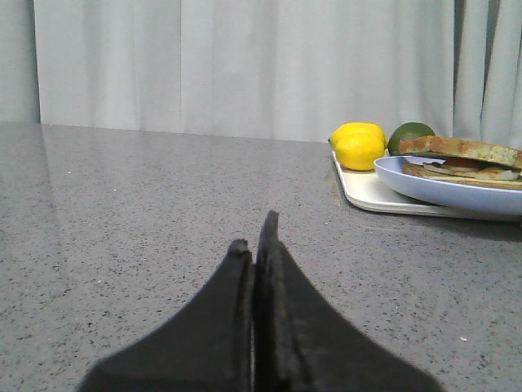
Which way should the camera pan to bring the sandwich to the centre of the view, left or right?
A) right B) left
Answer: A
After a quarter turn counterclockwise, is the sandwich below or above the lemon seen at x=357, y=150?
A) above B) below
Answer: A
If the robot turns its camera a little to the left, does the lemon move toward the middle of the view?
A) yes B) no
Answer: B
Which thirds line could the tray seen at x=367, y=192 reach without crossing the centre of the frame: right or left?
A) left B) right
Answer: B
